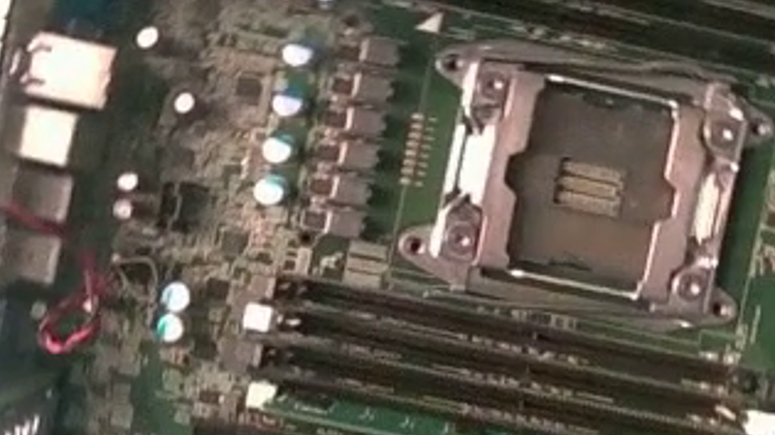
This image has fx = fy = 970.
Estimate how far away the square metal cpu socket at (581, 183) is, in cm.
28.8
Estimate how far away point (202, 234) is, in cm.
29.2
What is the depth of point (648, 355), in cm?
29.0
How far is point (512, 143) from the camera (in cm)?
28.5
